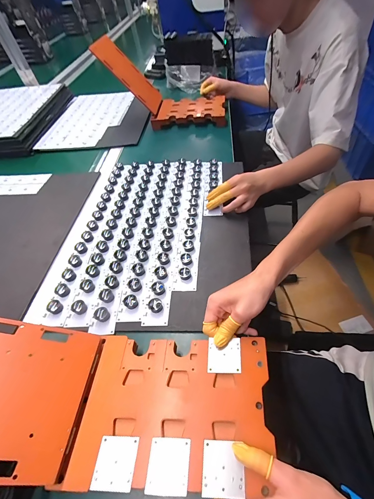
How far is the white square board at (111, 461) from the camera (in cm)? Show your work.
Endpoints: (119, 436), (109, 492)
Physical span ≈ 6.3 cm
Span in the image = √((119 - 109)² + (492 - 436)²) = 57 px
Focal length ≈ 250 px
Distance from the camera = focal length · physical span / span in the image = 250 · 6.3 / 57 = 27.6 cm
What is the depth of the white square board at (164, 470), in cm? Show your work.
Endpoints: (167, 437), (167, 496)
Physical span ≈ 6.5 cm
Span in the image = 496 - 437 = 59 px
Distance from the camera = focal length · physical span / span in the image = 250 · 6.5 / 59 = 27.5 cm
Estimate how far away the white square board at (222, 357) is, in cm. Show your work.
Endpoints: (234, 337), (233, 373)
Physical span ≈ 5.1 cm
Span in the image = √((234 - 233)² + (373 - 337)²) = 36 px
Distance from the camera = focal length · physical span / span in the image = 250 · 5.1 / 36 = 35.4 cm
